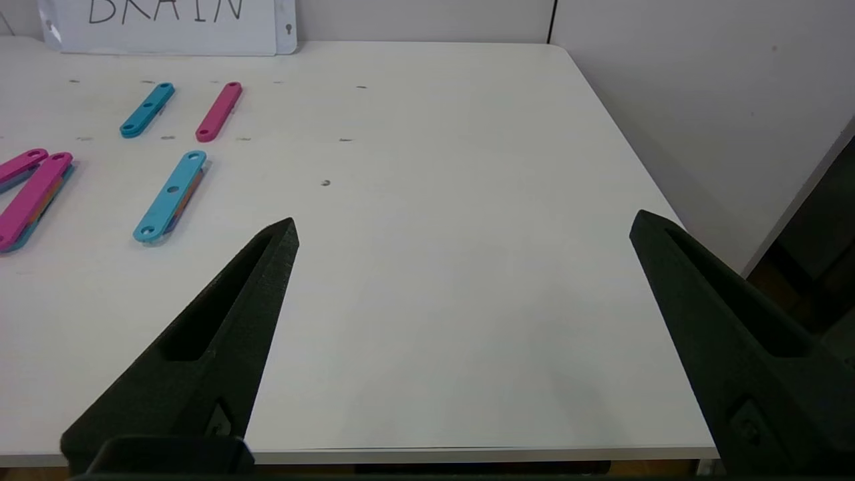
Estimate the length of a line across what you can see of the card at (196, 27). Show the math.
True size ≈ 30.0 cm
Edges: (55, 27), (276, 27)
Size in pixels = 276 - 55 = 221 px
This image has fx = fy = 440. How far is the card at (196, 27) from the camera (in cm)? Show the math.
Distance from the camera = focal length × true size / size in pixels = 440 × 30.0 / 221 = 59.7 cm
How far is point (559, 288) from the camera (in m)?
0.301
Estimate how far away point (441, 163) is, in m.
0.413
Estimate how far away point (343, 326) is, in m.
0.274
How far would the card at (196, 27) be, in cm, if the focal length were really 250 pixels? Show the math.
Distance from the camera = focal length × true size / size in pixels = 250 × 30.0 / 221 = 33.9 cm
